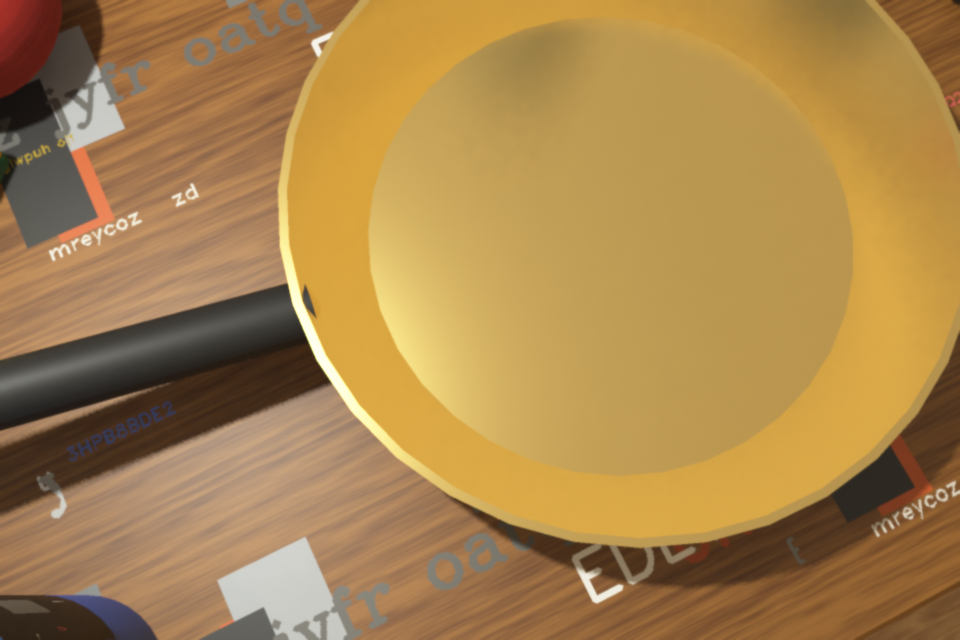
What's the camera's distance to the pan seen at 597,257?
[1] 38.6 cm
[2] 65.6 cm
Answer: 1
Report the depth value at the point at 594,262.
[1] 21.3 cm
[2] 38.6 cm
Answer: 2
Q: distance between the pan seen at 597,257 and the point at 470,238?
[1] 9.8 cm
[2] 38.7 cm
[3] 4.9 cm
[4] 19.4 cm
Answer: 3
